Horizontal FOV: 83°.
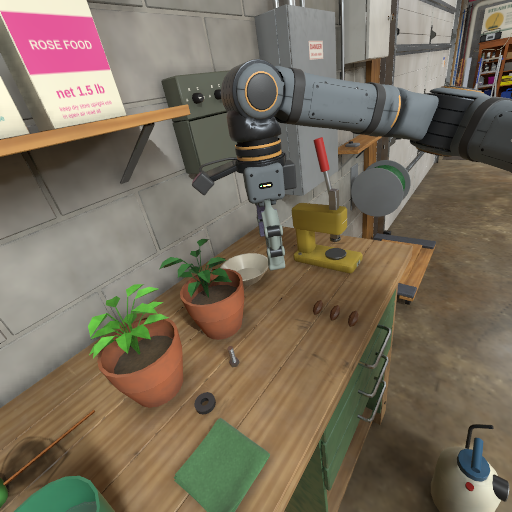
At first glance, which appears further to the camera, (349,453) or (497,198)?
(497,198)

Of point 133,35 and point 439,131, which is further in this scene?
point 133,35

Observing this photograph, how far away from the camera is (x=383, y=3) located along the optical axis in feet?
5.063

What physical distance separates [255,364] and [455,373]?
1.381 metres

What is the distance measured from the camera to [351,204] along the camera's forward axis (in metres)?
2.122

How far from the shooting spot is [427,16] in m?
2.563

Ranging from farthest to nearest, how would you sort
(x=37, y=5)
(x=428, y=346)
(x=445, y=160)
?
(x=445, y=160)
(x=428, y=346)
(x=37, y=5)

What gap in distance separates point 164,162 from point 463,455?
4.347ft

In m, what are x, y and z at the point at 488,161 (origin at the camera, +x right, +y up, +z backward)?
(0.308, 0.125, -0.381)

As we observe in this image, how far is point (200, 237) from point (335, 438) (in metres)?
0.714

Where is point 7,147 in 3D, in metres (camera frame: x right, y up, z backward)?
(-0.340, 0.148, -0.393)

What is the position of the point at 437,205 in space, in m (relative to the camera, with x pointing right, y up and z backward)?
(1.997, 0.556, -3.163)

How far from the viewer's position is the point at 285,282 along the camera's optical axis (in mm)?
853

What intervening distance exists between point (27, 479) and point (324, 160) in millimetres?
923

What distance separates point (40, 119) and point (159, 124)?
40.5cm

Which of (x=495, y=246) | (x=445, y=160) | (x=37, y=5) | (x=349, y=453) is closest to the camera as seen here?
(x=37, y=5)

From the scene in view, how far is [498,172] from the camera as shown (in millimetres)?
3696

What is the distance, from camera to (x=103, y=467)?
48.3 cm

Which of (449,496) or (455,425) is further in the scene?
(455,425)

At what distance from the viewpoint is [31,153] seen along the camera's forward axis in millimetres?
605

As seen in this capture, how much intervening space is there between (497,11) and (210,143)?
33.521ft

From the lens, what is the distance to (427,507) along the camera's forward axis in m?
1.048

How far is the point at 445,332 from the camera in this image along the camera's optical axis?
169.6cm
